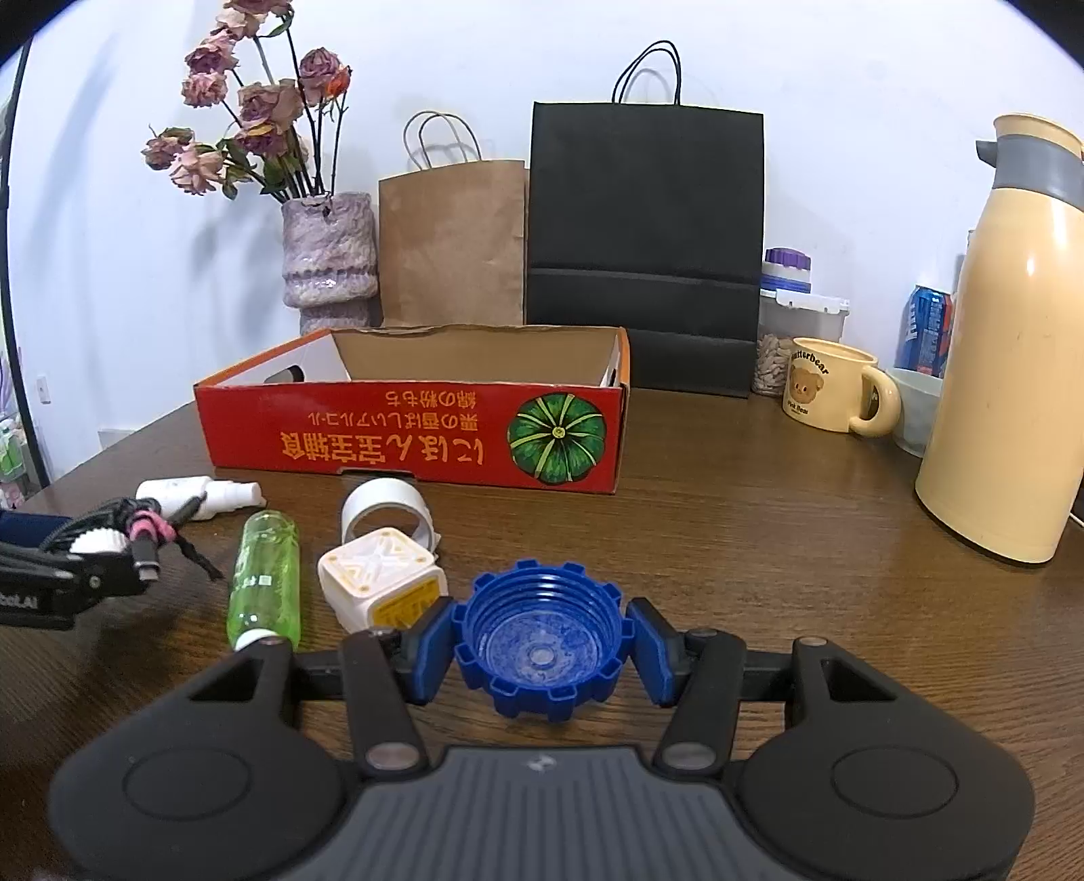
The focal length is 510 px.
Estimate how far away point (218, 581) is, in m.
0.228
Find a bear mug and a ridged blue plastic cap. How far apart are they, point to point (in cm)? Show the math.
Bear mug: at (830, 377), depth ≈ 41.9 cm
Ridged blue plastic cap: at (543, 638), depth ≈ 13.5 cm
Offset across the image ≈ 31.1 cm
Depth offset = 41.9 − 13.5 = 28.4 cm
Straight-line distance = √(offset across the image² + depth offset²) = √(31.1² + 28.4²) = 42.1 cm
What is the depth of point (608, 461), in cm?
30.6
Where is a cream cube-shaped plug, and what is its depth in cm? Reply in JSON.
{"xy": [381, 579], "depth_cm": 18.6}
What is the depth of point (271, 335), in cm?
73.6
